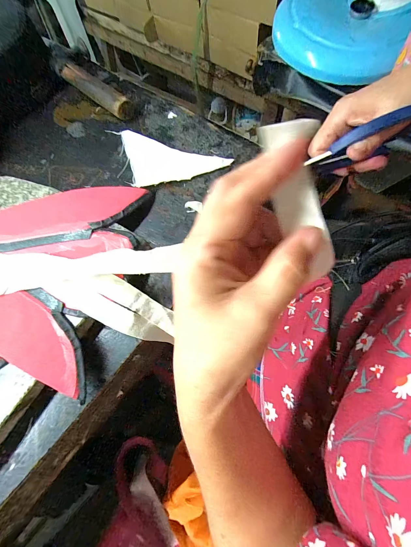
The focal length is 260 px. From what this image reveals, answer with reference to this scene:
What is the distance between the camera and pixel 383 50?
0.450 metres

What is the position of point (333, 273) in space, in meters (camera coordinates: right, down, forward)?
(0.150, -0.001, 0.306)

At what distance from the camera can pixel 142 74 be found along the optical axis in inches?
55.81

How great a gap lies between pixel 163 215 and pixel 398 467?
11.25 inches

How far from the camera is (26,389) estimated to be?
9.21 inches

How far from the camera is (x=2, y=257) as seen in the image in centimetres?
28.1

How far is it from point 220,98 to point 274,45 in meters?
0.487

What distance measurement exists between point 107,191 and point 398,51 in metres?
0.541

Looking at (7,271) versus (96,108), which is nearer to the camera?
(7,271)

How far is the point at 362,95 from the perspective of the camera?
0.237 metres

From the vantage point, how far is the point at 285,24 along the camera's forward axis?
498mm

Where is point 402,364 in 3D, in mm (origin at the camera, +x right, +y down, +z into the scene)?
(134, 62, 178)

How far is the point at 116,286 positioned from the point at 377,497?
0.239 meters

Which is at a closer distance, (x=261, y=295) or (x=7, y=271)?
(x=261, y=295)

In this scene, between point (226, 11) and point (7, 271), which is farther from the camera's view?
point (226, 11)

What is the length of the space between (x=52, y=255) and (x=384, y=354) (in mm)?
316

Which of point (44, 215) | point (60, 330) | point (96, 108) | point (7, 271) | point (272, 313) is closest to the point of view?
point (272, 313)

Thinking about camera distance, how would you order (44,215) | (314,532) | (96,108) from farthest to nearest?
(96,108) → (44,215) → (314,532)

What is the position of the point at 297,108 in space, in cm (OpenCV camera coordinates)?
(19.8, -35.4, 56.1)

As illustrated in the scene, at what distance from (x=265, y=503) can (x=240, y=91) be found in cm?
99.6

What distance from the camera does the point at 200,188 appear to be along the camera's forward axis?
0.316m

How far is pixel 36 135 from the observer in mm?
388

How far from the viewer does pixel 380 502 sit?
13.8 centimetres
